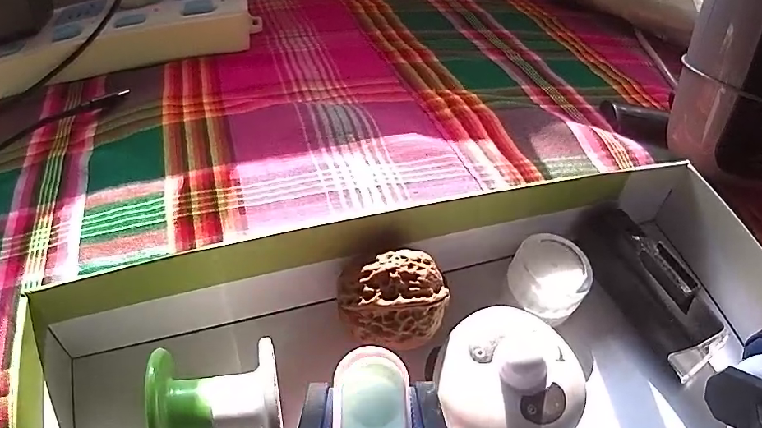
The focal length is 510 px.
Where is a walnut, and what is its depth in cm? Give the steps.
Position in the image: (394, 294)
Edge pixels: (337, 299), (448, 299)
Apparent size = 448 - 337 = 111 px
Physical size: about 3.1 cm
Distance = focal length * physical size / apparent size = 510 * 3.1 / 111 = 14.2 cm
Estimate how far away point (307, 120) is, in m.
0.223
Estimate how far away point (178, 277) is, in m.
0.130
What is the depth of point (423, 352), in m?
0.151
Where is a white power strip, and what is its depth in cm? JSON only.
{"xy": [198, 16], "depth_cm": 24.8}
